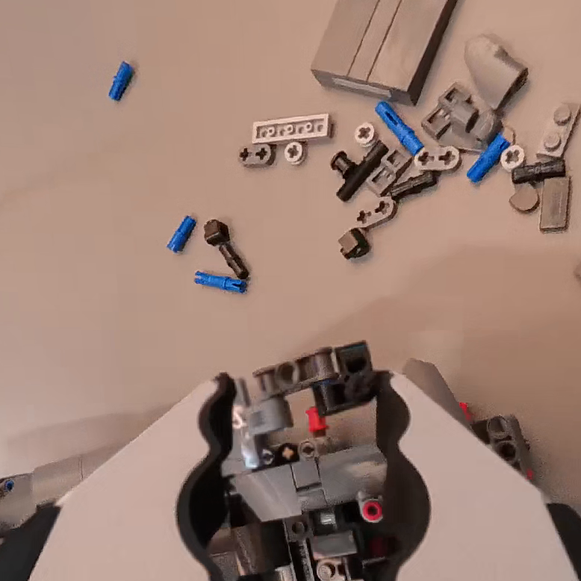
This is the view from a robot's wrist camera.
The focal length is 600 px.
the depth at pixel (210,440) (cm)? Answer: 10.5 cm
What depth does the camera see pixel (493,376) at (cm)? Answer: 20.1 cm
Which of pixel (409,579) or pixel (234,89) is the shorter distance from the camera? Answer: pixel (409,579)
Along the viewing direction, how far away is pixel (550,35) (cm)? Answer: 21.7 cm
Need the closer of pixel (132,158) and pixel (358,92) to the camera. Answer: pixel (358,92)
